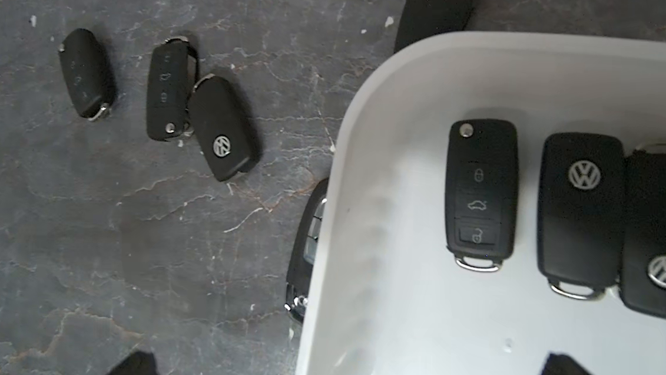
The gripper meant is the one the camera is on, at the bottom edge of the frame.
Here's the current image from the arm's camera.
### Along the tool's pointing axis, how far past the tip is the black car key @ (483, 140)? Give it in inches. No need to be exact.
4

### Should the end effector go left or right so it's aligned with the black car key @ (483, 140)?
right

